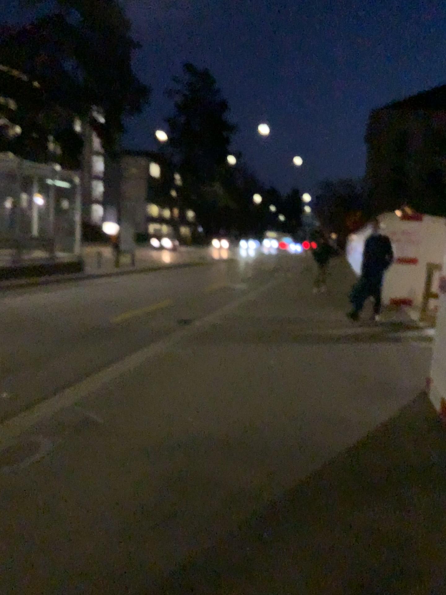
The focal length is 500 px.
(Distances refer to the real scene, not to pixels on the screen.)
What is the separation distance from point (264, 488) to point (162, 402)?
5.07ft

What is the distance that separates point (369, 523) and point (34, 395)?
9.52 ft

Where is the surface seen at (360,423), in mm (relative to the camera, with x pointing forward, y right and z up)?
(3812, 1052, -1007)

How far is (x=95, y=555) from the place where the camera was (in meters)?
2.08

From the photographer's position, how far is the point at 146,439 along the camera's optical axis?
130 inches

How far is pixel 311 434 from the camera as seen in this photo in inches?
139

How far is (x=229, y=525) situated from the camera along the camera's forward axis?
2.33 m

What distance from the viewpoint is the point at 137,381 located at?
4.65m

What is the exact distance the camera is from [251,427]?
3.61m

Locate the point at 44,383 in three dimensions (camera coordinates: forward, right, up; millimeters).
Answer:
(4559, -1624, -844)

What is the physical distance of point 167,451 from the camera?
3.13 metres

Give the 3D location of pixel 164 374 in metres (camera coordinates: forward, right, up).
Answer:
(4.93, -0.56, -0.82)

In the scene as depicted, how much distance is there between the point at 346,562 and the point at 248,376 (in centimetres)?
289

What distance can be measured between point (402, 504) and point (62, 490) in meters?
1.77

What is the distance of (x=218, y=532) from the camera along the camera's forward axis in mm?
2277

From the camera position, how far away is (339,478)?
9.45 feet

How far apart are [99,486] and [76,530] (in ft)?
1.33
